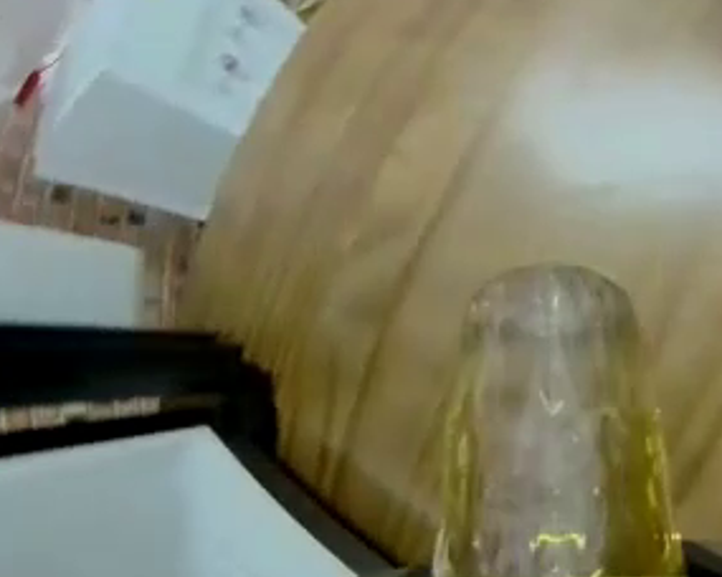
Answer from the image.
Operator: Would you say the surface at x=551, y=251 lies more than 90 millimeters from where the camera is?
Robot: Yes.
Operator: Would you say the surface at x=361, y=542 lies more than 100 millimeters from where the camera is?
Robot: Yes.
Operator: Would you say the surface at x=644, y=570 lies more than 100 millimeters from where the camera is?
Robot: No.
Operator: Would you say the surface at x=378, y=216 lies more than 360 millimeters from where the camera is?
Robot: No.
